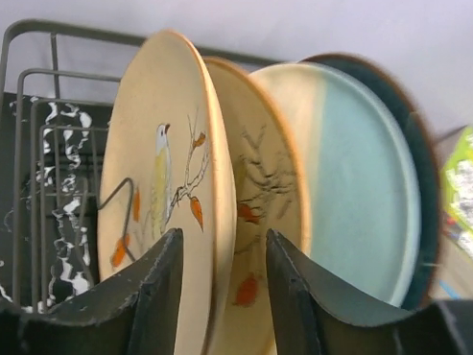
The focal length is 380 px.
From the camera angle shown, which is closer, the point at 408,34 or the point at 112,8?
the point at 112,8

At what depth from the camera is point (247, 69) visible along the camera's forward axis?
0.34 meters

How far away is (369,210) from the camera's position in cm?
20.0

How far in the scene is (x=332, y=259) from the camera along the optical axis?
0.681 ft

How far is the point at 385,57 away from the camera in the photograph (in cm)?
36.4

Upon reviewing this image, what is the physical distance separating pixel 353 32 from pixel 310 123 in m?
0.14

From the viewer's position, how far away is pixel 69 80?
13.02 inches

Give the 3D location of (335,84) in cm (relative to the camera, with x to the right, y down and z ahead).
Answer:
(6.0, -5.6, 23.0)

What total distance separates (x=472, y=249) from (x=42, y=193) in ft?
1.42

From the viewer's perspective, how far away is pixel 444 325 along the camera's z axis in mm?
33

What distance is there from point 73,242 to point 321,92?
0.726ft

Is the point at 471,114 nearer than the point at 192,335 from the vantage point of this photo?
No

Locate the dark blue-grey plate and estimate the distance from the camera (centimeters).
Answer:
(426, 196), 18.4 centimeters

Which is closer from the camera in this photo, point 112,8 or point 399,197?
point 399,197

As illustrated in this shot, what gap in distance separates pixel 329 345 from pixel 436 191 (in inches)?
5.84

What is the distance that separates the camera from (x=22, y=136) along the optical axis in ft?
1.04

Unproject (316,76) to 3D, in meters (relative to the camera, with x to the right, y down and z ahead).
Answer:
(0.051, -0.064, 0.242)

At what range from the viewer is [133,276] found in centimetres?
9.4
